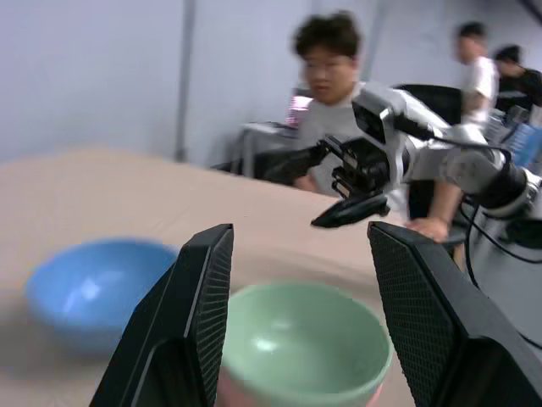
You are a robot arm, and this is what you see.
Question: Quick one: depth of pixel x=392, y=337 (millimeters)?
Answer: 85 mm.

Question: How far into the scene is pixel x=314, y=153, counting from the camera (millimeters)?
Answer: 370 mm.

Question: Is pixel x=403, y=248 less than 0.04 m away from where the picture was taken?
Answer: No.

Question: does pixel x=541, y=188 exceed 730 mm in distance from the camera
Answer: No.

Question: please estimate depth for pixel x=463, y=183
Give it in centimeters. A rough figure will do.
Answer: 37 cm.

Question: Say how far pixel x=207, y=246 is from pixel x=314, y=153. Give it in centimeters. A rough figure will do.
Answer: 31 cm.

